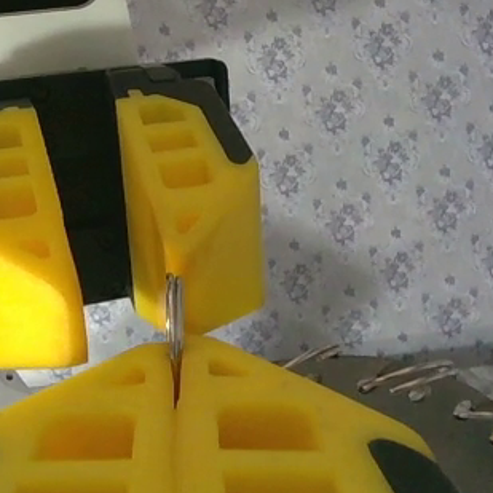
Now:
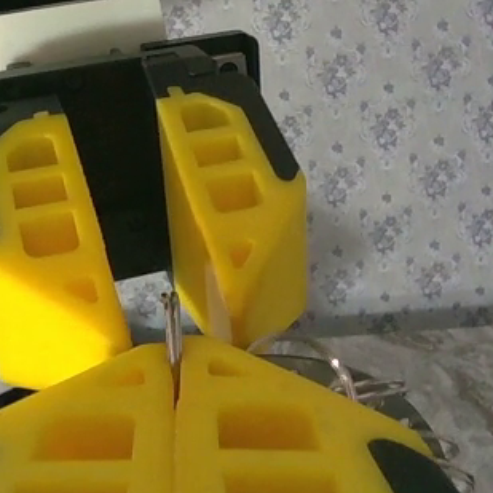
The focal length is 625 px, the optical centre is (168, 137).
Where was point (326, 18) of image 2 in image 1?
[320, 55]
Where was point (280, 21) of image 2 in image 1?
[274, 60]
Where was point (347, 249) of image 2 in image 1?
[359, 288]
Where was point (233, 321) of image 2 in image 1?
moved
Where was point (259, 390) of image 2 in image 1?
on the gripper
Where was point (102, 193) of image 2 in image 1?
moved
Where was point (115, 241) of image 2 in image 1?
moved
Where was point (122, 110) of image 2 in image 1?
moved
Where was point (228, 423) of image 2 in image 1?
on the gripper
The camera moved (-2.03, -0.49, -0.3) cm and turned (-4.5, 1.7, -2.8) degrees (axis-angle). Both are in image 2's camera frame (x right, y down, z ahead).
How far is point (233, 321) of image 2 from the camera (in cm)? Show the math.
Match in image 1: it moved, so can't triangulate
Depth by eye ≈ 11.0 cm
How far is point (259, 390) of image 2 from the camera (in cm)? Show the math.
Match in image 1: it moves with the camera, so can't triangulate
Depth by eye ≈ 7.5 cm
